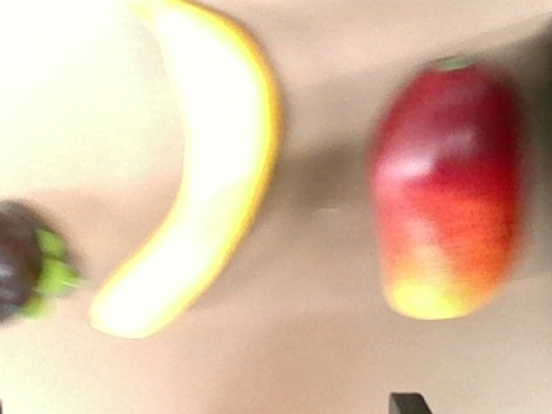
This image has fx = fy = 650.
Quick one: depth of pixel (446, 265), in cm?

Approx. 28.0 centimeters

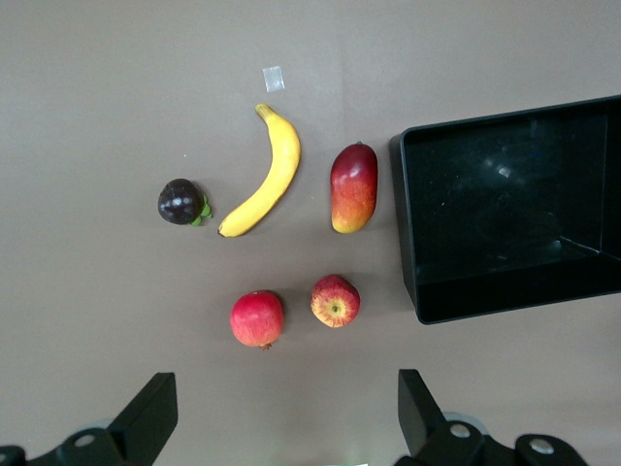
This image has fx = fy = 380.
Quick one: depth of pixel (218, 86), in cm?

Approx. 50.8 centimeters

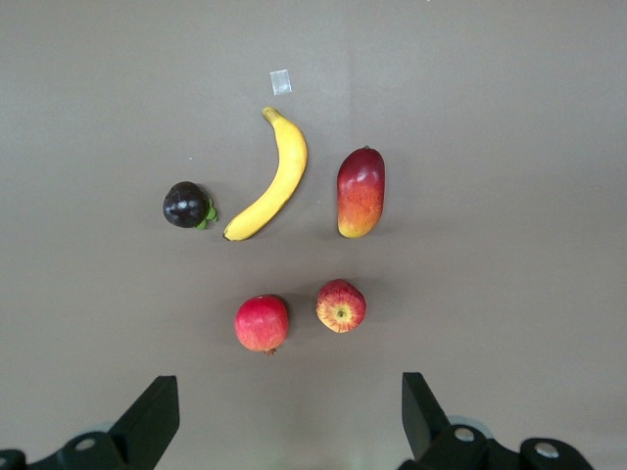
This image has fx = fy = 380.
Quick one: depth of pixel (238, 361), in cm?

Approx. 61.0 centimeters

